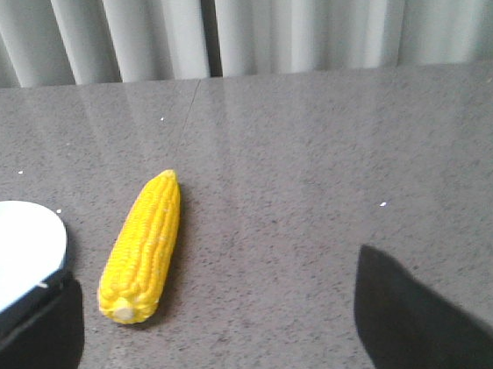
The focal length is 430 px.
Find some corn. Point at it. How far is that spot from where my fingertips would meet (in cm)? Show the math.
Where the fingertips would meet: at (224, 296), depth ≈ 11.7 cm
Corn: at (134, 273), depth ≈ 32.1 cm
Forward = object depth − fingertip depth = 32.1 − 11.7 = 20.4 cm
Right of the fingertips ≈ -6.1 cm
Down from the fingertips ≈ 3.9 cm
Total distance = √(forward² + right² + down²) = √(20.4² + (-6.1)² + 3.9²) = 21.6 cm
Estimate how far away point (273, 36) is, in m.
0.694
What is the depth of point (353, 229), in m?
0.399
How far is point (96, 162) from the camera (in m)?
0.543
